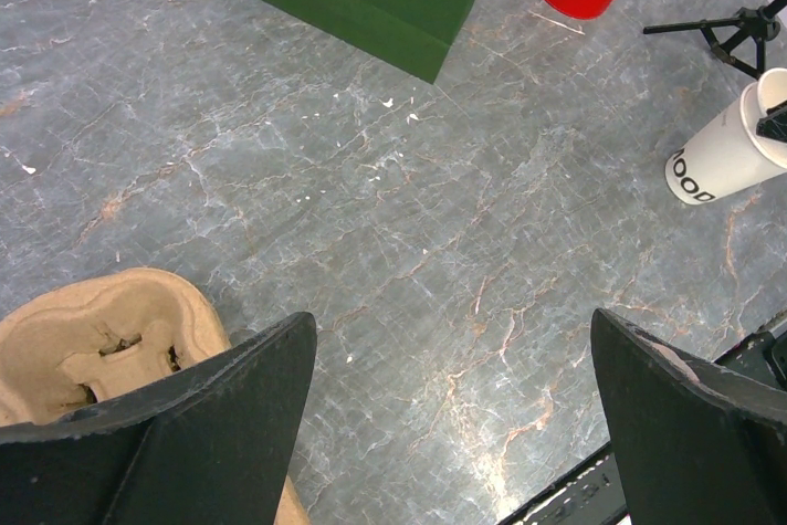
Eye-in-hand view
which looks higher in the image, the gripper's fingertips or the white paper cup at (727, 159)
the white paper cup at (727, 159)
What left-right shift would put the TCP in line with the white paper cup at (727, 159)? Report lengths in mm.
right by 249 mm
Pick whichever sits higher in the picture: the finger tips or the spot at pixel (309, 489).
the finger tips
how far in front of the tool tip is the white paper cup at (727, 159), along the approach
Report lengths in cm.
26 cm
